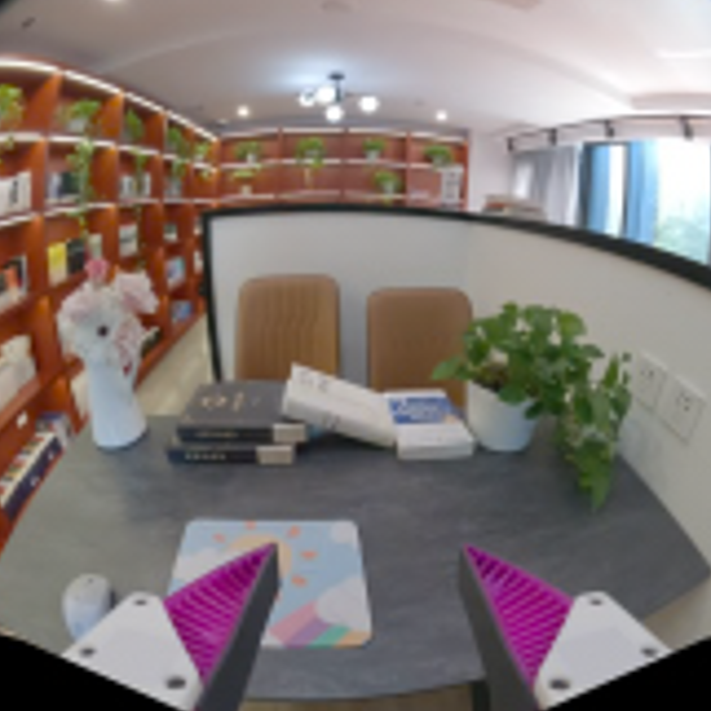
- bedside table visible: No
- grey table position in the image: <576, 527>
